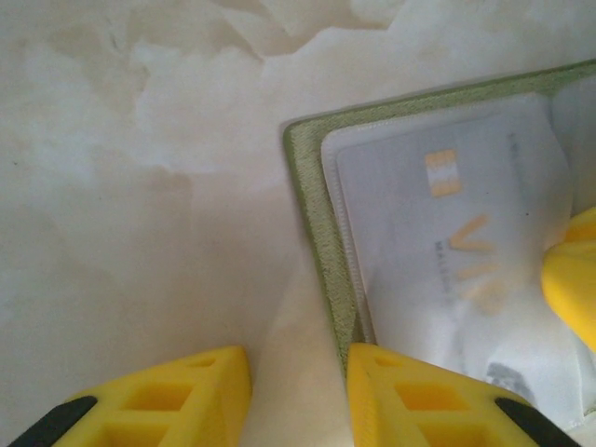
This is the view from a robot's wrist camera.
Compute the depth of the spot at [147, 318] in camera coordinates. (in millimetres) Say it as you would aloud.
Eighty-seven millimetres
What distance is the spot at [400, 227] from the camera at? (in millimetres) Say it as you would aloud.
Ninety-five millimetres
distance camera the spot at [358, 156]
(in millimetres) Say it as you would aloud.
Ninety-five millimetres
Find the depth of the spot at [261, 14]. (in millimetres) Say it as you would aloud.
Eighty-eight millimetres
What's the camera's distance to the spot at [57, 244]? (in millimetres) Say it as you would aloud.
Eighty-two millimetres
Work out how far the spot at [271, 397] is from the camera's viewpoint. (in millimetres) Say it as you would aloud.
Ninety-four millimetres
